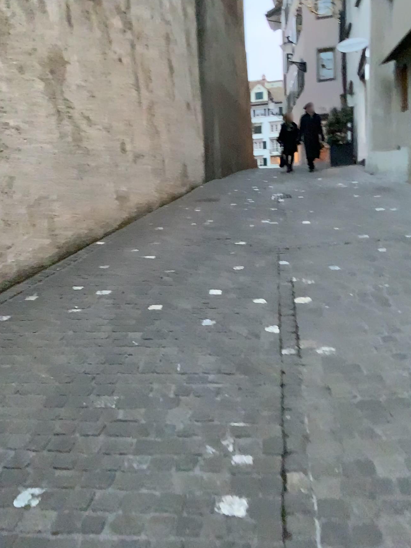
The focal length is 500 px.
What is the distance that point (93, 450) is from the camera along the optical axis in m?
1.98

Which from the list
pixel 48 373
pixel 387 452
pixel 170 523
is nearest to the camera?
pixel 170 523

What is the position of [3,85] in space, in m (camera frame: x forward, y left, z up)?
(4.13, 1.65, 1.54)

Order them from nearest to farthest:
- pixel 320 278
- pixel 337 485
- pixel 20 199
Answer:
pixel 337 485
pixel 320 278
pixel 20 199

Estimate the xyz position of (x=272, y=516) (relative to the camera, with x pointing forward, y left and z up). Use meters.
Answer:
(1.60, -0.21, -0.77)

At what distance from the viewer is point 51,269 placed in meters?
4.70

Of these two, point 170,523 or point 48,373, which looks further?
point 48,373

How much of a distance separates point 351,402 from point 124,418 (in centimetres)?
98

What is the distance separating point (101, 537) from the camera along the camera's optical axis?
5.06 ft

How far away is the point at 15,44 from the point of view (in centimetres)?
431

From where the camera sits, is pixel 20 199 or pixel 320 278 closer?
pixel 320 278

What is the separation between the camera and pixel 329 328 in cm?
300

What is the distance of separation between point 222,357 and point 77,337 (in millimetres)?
936

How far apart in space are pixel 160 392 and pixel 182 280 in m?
1.77

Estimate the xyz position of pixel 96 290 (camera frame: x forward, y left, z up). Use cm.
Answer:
(397, 86, -13)

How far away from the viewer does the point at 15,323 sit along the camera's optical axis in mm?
3379

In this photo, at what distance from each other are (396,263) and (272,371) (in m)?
2.03

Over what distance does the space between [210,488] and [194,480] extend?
70mm

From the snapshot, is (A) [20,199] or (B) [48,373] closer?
(B) [48,373]

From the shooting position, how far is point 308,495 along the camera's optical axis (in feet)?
5.51

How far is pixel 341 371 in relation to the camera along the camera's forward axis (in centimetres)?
248

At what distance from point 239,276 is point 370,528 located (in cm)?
273

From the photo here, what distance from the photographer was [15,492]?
1.76 metres
